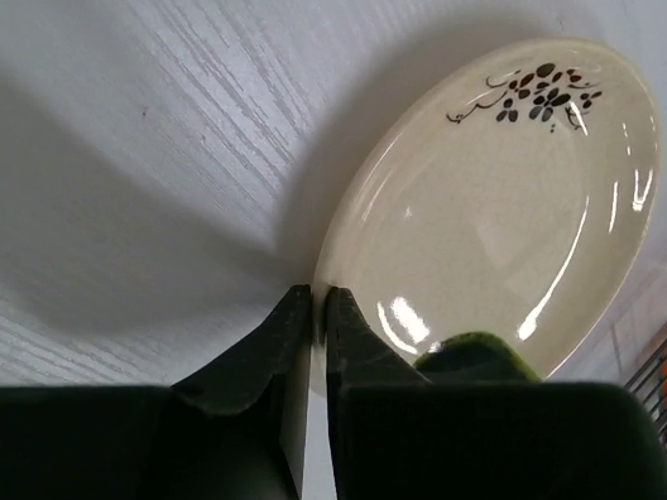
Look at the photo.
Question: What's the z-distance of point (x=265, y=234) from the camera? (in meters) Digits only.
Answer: 0.136

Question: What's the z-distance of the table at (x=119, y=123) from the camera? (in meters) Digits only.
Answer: 0.105

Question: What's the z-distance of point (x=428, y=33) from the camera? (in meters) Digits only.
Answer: 0.136

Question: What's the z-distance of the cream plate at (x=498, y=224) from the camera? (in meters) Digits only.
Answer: 0.180

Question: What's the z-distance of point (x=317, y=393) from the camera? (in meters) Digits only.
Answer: 0.166

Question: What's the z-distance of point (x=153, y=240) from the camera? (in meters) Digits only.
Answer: 0.120

